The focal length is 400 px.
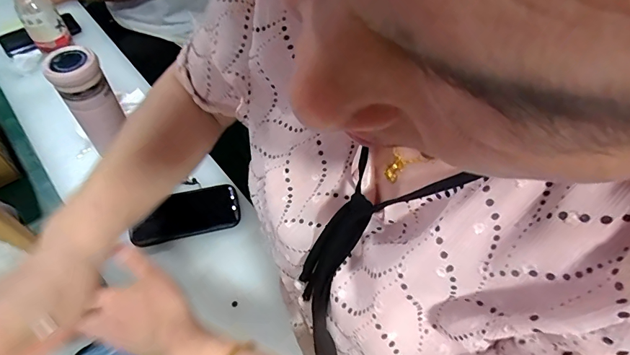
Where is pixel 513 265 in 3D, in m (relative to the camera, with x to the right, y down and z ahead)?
(0.087, 0.039, 0.177)

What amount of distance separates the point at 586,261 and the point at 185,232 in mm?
546

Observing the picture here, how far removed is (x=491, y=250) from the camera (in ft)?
0.617

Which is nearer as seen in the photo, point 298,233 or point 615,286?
point 615,286

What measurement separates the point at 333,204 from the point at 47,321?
198 mm

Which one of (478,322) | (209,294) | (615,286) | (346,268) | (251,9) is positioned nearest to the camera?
(615,286)

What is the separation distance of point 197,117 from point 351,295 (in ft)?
0.786

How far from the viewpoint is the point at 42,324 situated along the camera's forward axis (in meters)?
0.253

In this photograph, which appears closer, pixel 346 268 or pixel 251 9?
pixel 346 268

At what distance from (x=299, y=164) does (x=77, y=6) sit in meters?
0.979

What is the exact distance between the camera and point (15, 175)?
745mm

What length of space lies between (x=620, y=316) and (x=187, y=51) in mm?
367

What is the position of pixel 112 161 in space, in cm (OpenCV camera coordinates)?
(-16.9, -1.4, 33.8)

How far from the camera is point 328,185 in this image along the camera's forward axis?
0.283m

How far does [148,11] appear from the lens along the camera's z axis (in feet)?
3.508

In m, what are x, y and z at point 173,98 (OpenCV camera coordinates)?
(-0.134, -0.075, 0.384)

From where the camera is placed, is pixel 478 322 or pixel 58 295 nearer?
pixel 478 322

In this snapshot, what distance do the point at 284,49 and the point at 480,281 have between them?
0.177 meters

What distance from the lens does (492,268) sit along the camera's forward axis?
0.186 m

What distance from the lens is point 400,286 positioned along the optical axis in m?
0.211

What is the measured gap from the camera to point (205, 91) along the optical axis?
367mm

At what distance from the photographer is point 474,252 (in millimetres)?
192

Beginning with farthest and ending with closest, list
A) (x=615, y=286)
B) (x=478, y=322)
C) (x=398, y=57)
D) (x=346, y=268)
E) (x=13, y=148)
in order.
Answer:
(x=13, y=148)
(x=346, y=268)
(x=478, y=322)
(x=615, y=286)
(x=398, y=57)
